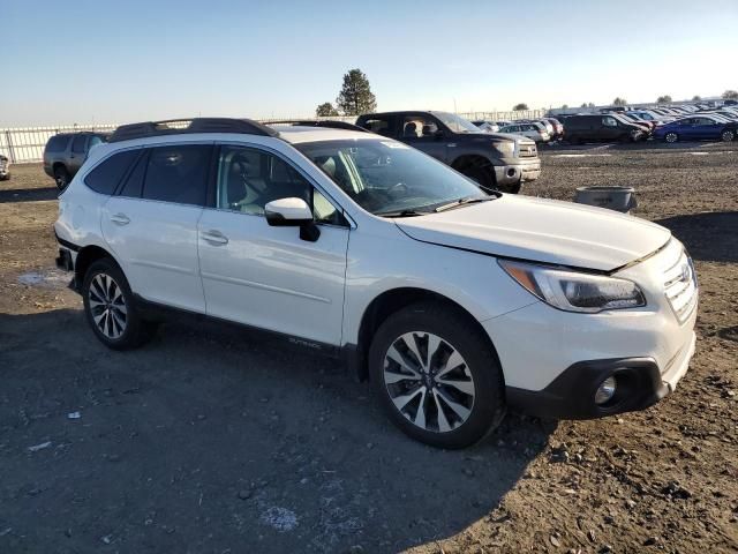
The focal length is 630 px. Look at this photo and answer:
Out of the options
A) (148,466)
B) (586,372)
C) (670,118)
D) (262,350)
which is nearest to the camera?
(586,372)

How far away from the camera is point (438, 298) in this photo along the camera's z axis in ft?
11.3

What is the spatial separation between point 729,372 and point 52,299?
6574mm

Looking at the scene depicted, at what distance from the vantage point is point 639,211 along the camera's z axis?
1109 cm

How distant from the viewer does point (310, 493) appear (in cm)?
324

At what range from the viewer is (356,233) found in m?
3.69

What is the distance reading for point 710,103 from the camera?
226 feet

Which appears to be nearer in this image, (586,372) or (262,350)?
(586,372)

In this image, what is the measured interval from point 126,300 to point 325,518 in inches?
115

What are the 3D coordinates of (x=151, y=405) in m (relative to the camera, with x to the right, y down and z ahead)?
(-1.48, 0.88, 4.32)

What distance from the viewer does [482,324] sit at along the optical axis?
321cm

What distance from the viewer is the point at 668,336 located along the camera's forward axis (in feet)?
10.3

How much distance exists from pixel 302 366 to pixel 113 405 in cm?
137

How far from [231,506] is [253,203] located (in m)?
1.98

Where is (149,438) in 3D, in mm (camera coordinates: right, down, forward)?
(-1341, 982, 3863)

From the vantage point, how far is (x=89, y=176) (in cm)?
548

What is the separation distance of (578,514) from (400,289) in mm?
1436

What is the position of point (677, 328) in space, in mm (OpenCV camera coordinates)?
(1574, 262, 3229)

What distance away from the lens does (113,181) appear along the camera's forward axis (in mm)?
5250

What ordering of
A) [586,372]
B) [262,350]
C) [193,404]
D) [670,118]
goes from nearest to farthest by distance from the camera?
[586,372] → [193,404] → [262,350] → [670,118]

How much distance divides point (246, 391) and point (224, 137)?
1.82 meters

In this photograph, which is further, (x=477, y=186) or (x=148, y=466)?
(x=477, y=186)

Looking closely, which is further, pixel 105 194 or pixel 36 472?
pixel 105 194
